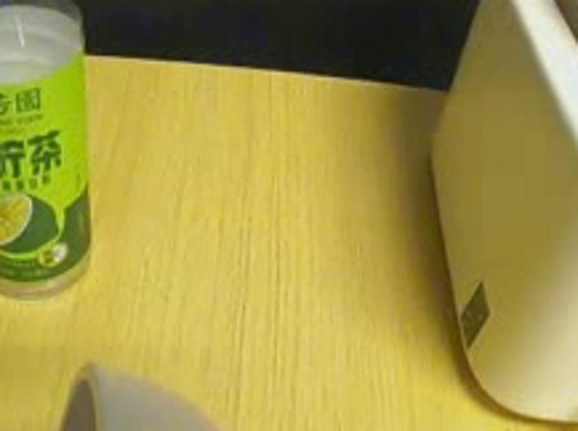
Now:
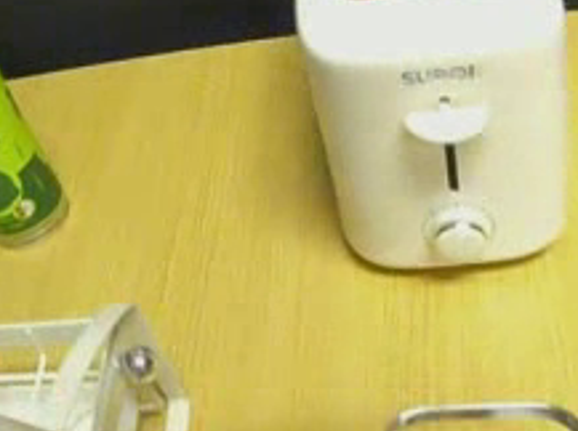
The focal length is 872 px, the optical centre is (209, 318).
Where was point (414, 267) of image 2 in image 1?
[548, 418]
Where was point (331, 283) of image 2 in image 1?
[445, 418]
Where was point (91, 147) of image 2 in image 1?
[113, 171]
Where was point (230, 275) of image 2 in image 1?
[316, 389]
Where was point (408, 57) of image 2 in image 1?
out of view
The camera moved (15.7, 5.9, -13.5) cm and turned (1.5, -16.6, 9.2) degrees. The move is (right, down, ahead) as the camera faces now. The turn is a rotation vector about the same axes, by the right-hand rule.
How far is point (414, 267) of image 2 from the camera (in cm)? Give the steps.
Same point in image 1: (548, 418)
Lens distortion: too large to triangulate
Depth by eye ≈ 45.9 cm
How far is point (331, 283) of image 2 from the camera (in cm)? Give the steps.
Same point in image 1: (445, 418)
Lens distortion: too large to triangulate
Depth by eye ≈ 48.1 cm
